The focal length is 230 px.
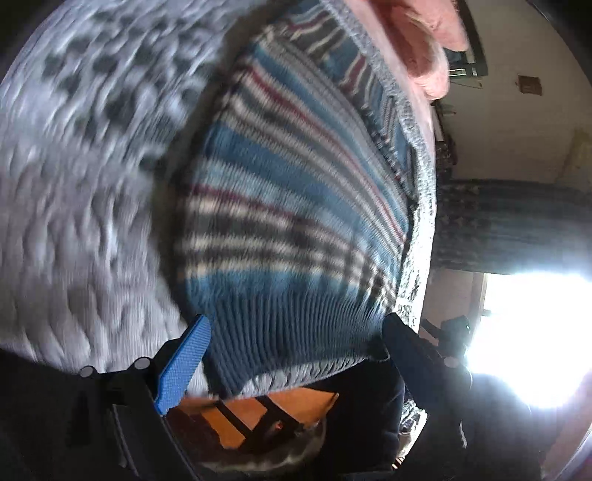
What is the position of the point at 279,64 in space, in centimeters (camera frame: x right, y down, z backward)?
(-1.7, -19.8, -17.9)

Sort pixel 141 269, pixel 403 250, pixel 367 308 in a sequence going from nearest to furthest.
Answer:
pixel 141 269 → pixel 367 308 → pixel 403 250

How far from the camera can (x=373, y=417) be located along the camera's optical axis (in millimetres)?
349

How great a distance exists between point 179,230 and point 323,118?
210 millimetres

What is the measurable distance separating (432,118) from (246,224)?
2.048 meters

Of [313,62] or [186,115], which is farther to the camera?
[313,62]

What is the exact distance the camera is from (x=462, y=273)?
2.051 meters

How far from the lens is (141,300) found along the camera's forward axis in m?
0.117

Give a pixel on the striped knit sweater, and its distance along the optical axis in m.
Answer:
(292, 192), 0.220 m

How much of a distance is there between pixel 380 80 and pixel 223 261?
0.535 m

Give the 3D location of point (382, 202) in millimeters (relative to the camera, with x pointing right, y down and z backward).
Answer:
(160, -92, -391)

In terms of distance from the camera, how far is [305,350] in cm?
25.2

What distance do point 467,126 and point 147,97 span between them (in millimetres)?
2608

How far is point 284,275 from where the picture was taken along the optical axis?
226 mm

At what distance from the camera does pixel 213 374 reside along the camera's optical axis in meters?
0.170

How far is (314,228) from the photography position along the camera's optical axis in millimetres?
253

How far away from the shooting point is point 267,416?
441 millimetres
